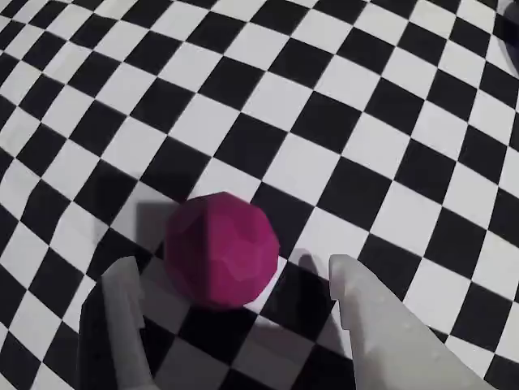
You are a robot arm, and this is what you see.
open gripper how much for the pink ball?
Answer: Best guess: 3.2 centimeters.
